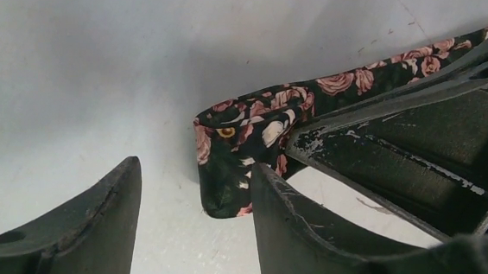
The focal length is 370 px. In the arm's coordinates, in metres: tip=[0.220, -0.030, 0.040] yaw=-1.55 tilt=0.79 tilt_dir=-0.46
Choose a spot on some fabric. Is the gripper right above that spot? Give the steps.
Fabric: pixel (244, 127)
Going straight down, the gripper lands at: (163, 149)
Gap right in the picture ≈ 0.026 m
Gap up in the picture ≈ 0.014 m
Picture right, in the arm's axes = (cos(yaw), sin(yaw)) = (cos(-1.55), sin(-1.55)) = (0.021, -1.000)
Picture up, in the arm's axes = (-sin(yaw), cos(yaw)) = (1.000, 0.021)
Move = gap right × picture right + gap up × picture up = 0.026 × (0.021, -1.000) + 0.014 × (1.000, 0.021) = (0.015, -0.026) m
Goal = tip + move = (0.220, -0.030) + (0.015, -0.026) = (0.235, -0.056) m
Length of the move = √(0.015² + (-0.026)²) = 0.030 m
Lined up (within 0.02 m)? 0.030 ≥ 0.02, so no
